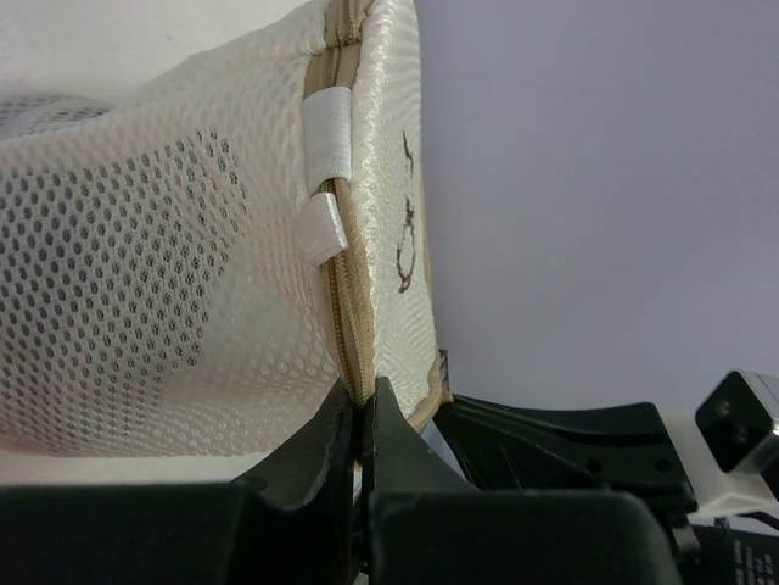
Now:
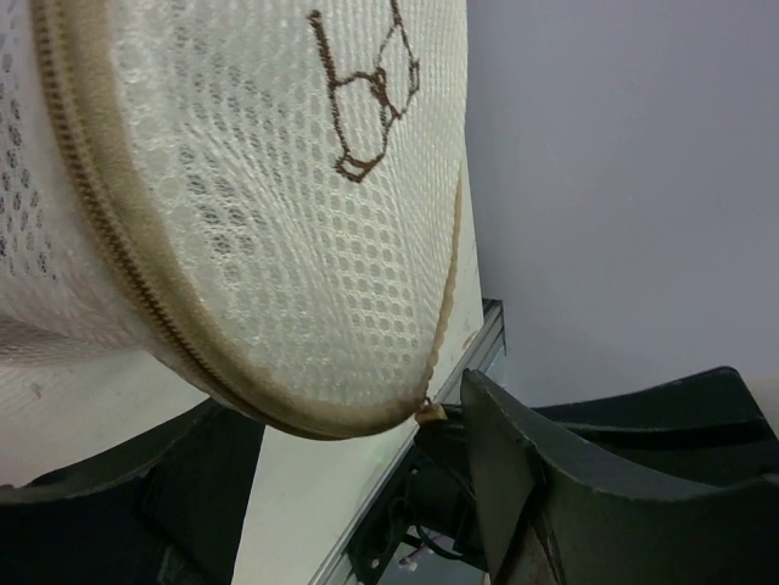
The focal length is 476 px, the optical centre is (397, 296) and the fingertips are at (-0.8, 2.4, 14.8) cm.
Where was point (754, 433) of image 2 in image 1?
[658, 439]
